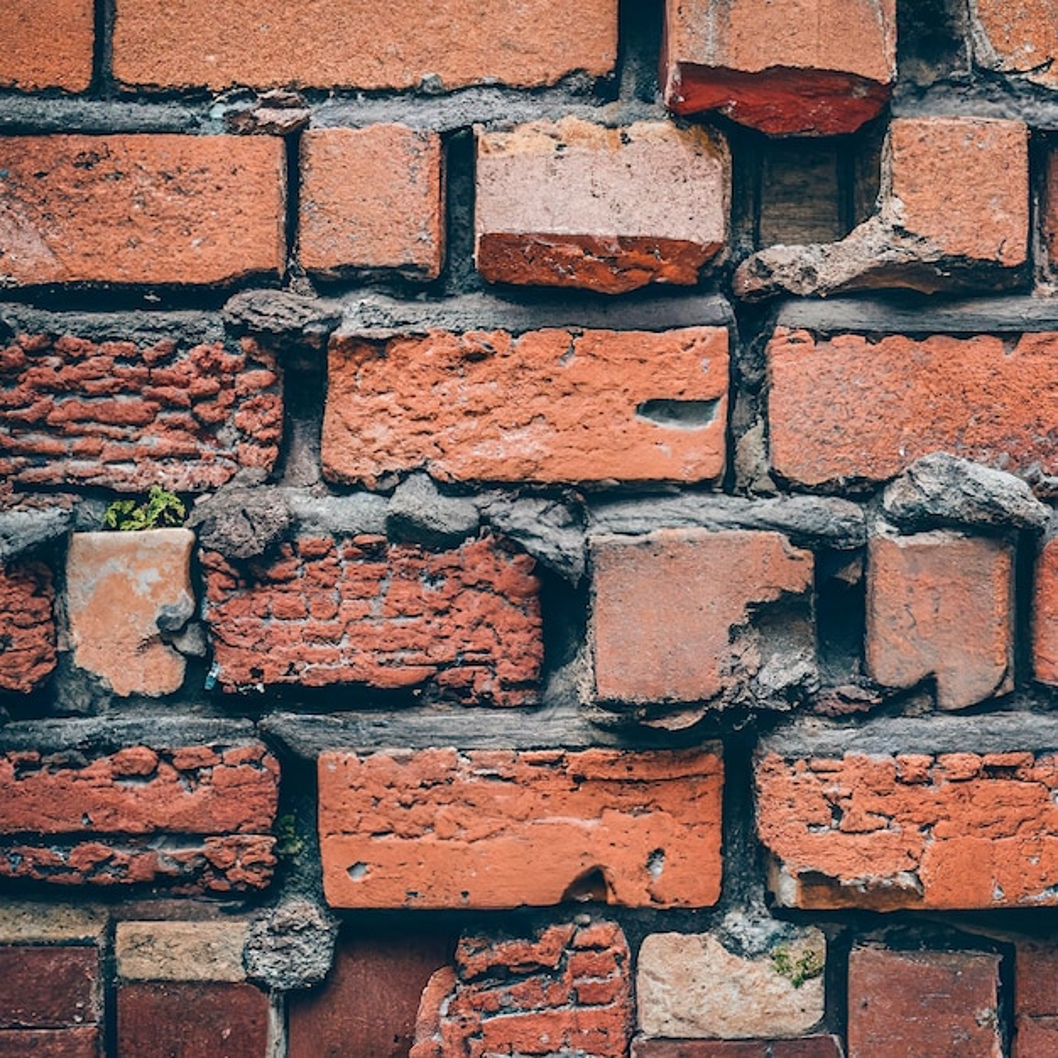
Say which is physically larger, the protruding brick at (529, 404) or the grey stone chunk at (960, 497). my pick is the protruding brick
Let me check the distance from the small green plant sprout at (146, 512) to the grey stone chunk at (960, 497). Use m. 0.470 metres
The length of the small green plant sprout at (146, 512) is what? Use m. 0.048 metres, roughly.
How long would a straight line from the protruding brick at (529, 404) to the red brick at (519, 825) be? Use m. It's about 0.244 metres.
